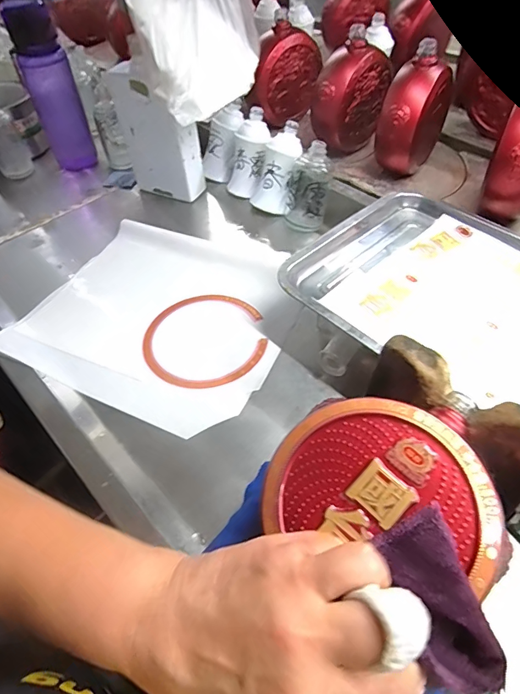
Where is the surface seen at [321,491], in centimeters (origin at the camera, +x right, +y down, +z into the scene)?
(3.7, 8.6, 25.5)

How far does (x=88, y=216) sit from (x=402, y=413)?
622mm

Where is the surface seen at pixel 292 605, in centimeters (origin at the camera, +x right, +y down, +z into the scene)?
(1.4, 11.1, 18.3)

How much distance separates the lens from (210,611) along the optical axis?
0.193m

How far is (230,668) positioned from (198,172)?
24.81 inches

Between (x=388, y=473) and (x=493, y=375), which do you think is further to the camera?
(x=493, y=375)

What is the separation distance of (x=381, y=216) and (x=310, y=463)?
37.5cm

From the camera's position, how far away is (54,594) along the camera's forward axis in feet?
0.682

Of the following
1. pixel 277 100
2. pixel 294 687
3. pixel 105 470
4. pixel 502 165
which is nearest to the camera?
pixel 294 687

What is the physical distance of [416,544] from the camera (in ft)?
0.743

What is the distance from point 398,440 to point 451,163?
1.836ft

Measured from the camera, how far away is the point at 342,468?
10.13 inches

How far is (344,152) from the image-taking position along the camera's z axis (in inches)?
27.03

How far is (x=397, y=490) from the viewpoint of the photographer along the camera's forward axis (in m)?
0.244

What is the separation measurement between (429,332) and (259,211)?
0.344 metres

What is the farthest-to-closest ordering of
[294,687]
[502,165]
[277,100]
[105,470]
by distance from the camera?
[277,100]
[502,165]
[105,470]
[294,687]

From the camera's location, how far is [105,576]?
212 millimetres

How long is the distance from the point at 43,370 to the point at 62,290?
0.126m

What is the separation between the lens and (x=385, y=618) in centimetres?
17.1

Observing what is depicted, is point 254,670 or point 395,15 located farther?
point 395,15

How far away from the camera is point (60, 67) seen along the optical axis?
0.655 metres

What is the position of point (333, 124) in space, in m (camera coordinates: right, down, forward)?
(0.107, -0.325, 0.624)

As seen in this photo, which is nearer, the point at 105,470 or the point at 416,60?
the point at 105,470
